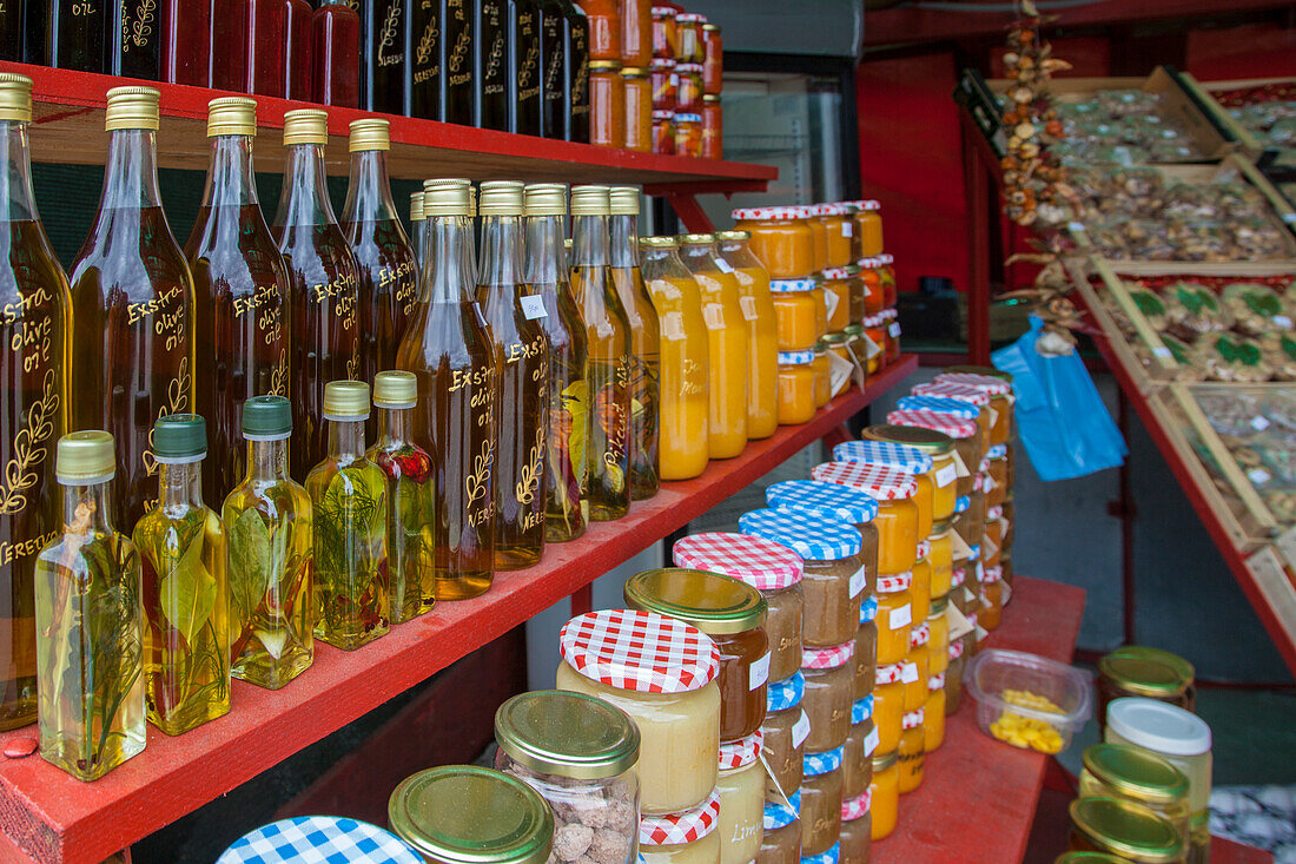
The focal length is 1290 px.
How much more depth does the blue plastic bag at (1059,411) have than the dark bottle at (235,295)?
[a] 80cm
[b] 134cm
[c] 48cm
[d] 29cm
b
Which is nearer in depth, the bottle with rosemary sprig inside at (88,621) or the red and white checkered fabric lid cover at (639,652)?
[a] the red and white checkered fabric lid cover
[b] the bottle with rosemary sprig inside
b
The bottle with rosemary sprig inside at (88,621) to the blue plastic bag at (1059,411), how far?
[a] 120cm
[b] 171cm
b
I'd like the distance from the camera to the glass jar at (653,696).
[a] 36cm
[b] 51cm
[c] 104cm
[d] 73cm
d
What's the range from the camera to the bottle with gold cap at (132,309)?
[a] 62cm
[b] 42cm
a
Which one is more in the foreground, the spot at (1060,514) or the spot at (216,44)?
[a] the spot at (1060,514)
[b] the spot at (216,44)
b
